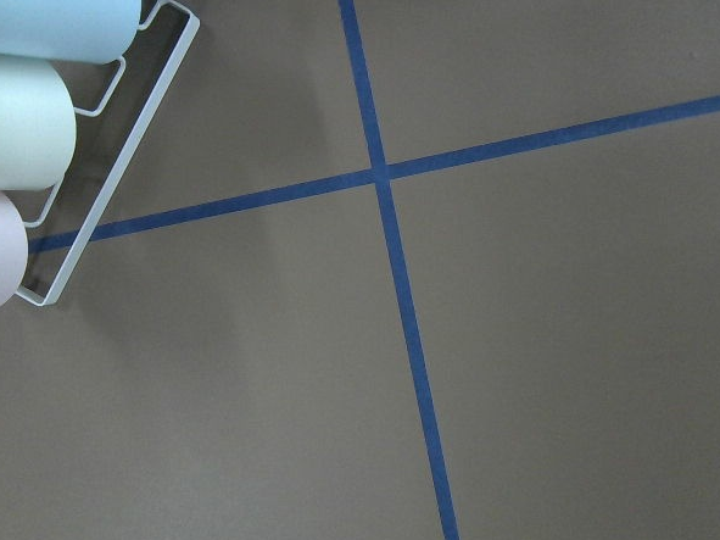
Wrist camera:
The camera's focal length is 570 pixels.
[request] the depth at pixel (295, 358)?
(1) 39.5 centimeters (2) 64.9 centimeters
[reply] (1) 39.5 centimeters
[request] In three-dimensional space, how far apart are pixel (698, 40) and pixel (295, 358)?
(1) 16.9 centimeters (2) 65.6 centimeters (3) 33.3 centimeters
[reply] (3) 33.3 centimeters
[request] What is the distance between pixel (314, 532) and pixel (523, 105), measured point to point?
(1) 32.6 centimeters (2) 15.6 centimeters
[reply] (1) 32.6 centimeters
